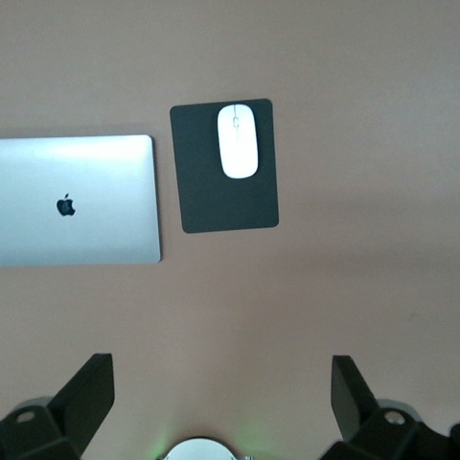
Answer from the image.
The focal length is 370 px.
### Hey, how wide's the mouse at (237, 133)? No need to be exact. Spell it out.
Fifty-nine millimetres

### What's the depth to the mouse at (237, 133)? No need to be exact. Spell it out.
Five hundred eighty-six millimetres

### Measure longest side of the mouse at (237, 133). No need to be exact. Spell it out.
One hundred sixteen millimetres

